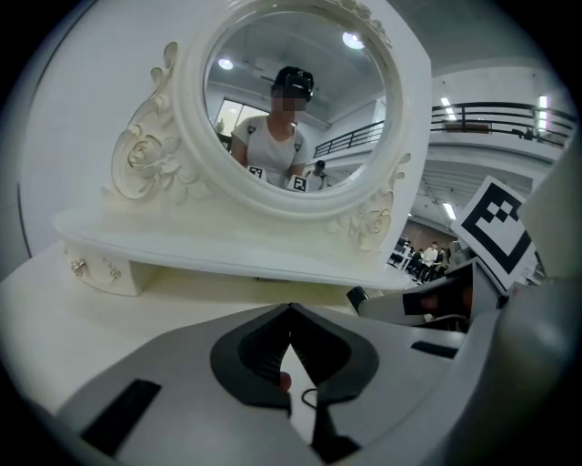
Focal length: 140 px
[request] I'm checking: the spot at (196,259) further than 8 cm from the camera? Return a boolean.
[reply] True
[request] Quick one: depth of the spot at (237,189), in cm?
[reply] 20.8 cm.
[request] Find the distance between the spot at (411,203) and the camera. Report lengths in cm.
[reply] 42.5 cm.
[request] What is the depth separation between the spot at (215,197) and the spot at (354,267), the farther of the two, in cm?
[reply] 5.3 cm.
